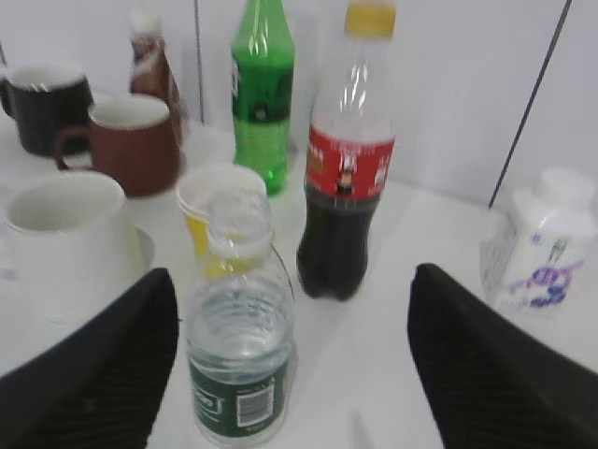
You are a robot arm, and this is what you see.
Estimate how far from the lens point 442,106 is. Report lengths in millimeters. 475 mm.
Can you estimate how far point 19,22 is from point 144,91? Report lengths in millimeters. 346 mm.
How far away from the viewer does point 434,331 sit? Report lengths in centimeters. 10.4 cm.
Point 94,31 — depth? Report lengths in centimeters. 64.2 cm.
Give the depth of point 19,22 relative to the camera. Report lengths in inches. 27.6 in.
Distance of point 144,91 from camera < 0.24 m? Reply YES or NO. NO.
